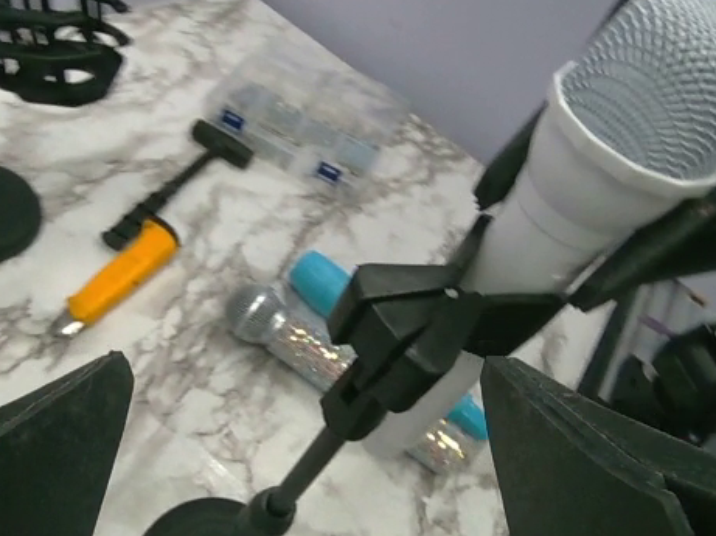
distance from the clip near column 409, row 330 to the spot at column 215, row 410?
0.340m
Which of the two, the spot at column 410, row 283 or the microphone near column 626, row 135, is further from the camera?
the spot at column 410, row 283
Can you estimate how far the microphone near column 626, row 135 is from the spot at column 427, row 322?
0.070m
What is the depth value of the clip near column 409, row 330?
0.171m
What distance is there between the spot at column 687, row 370 and the spot at column 623, row 263?
0.443m
The spot at column 474, row 499 is how far from the camera?
0.513m
